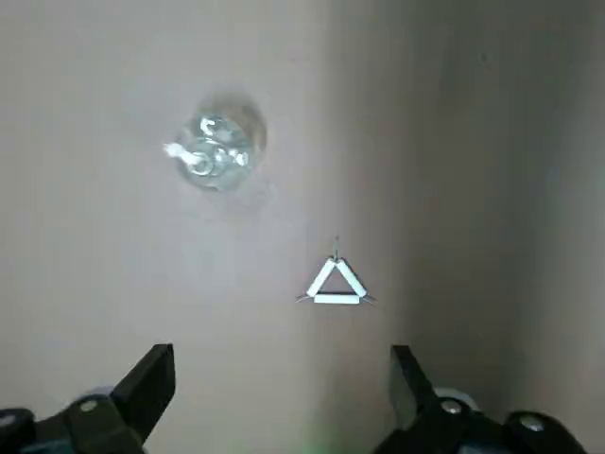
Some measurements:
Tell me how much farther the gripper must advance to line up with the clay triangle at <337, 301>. I'd say 30.3 cm.
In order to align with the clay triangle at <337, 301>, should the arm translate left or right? Right.
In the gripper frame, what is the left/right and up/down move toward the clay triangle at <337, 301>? Go 4.6 cm to the right and 7.6 cm down.
